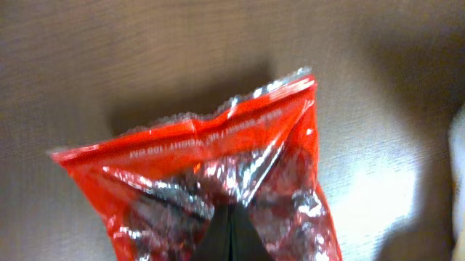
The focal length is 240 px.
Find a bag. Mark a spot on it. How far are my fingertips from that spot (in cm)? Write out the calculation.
Where the fingertips would meet: at (230, 214), depth: about 9.5 cm
Bag: at (213, 171), depth: about 10.2 cm
Forward = object depth - fingertip depth = 10.2 - 9.5 = 0.7 cm
Right of the fingertips: about -0.7 cm
Down from the fingertips: about -1.6 cm
Straight-line distance = sqrt(forward^2 + right^2 + down^2) = sqrt(0.7^2 + (-0.7)^2 + (-1.6)^2) = 1.9 cm
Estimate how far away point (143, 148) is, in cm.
10.2
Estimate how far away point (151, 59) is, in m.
0.114
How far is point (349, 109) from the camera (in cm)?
12.6
